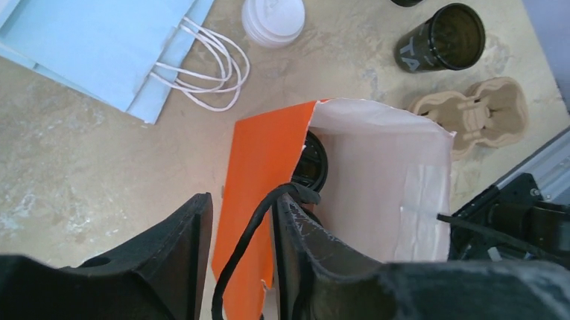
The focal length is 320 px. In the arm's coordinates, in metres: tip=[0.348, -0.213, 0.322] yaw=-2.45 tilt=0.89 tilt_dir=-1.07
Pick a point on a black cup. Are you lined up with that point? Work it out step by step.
Black cup: at (443, 45)
Spot straight below the gripper: (201, 170)
Gap right in the picture ≈ 0.312 m
Gap up in the picture ≈ 0.173 m
Picture right, in the arm's axes = (cos(yaw), sin(yaw)) = (cos(-2.45), sin(-2.45)) = (-0.770, -0.638)
Picture up, in the arm's axes = (-sin(yaw), cos(yaw)) = (0.638, -0.770)
Move = gap right · picture right + gap up · picture up = 0.312 · (-0.770, -0.638) + 0.173 · (0.638, -0.770) = (-0.130, -0.332) m
New position = tip + move = (0.348, -0.213) + (-0.130, -0.332) = (0.218, -0.545) m
Distance to move = √((-0.130)² + (-0.332)²) = 0.357 m
Lined up (within 0.02 m)? 0.357 ≥ 0.02, so no
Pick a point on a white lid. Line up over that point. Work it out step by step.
White lid: at (279, 7)
Spot straight below the gripper: (201, 170)
Gap right in the picture ≈ 0.097 m
Gap up in the picture ≈ 0.224 m
Picture right, in the arm's axes = (cos(yaw), sin(yaw)) = (cos(-2.45), sin(-2.45)) = (-0.770, -0.638)
Picture up, in the arm's axes = (-sin(yaw), cos(yaw)) = (0.638, -0.770)
Move = gap right · picture right + gap up · picture up = 0.097 · (-0.770, -0.638) + 0.224 · (0.638, -0.770) = (0.068, -0.234) m
New position = tip + move = (0.348, -0.213) + (0.068, -0.234) = (0.416, -0.447) m
Distance to move = √(0.068² + (-0.234)²) = 0.244 m
Lined up before moving (within 0.02 m)? 0.244 ≥ 0.02, so no
